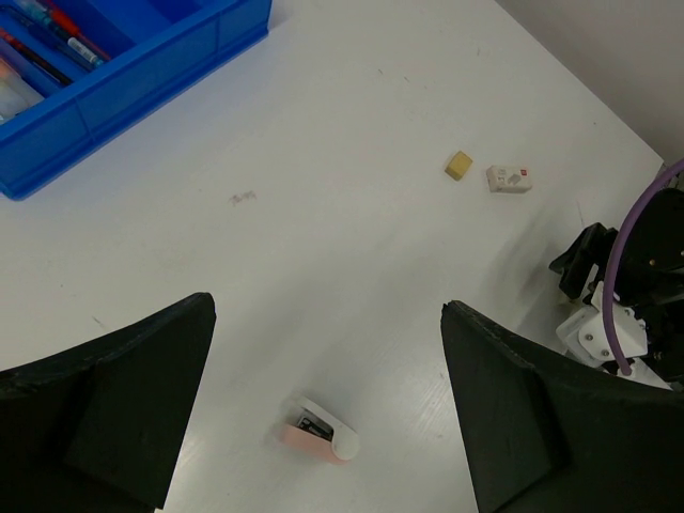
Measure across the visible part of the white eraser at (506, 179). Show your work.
Physical span ≈ 5.8 cm
Opposite edges: (487, 179), (530, 179)
Span in pixels = 530 - 487 = 43 px
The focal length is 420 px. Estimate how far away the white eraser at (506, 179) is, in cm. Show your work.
Depth = focal length · physical span / span in pixels = 420 · 5.8 / 43 = 56.7 cm
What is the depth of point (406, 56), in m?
0.567
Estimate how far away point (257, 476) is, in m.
0.352
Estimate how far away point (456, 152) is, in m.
0.538
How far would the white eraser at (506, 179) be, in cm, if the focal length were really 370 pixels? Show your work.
Depth = focal length · physical span / span in pixels = 370 · 5.8 / 43 = 49.9 cm
